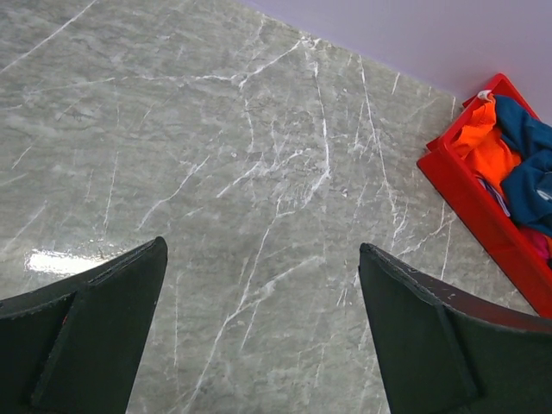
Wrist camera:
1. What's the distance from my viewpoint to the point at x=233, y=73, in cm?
49.4 centimeters
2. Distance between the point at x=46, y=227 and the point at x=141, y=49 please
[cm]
25.9 centimeters
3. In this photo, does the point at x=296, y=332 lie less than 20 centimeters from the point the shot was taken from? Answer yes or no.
no
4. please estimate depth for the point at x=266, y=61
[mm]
527 millimeters
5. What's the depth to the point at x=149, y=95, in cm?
43.2 centimeters
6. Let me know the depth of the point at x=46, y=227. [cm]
34.3 centimeters
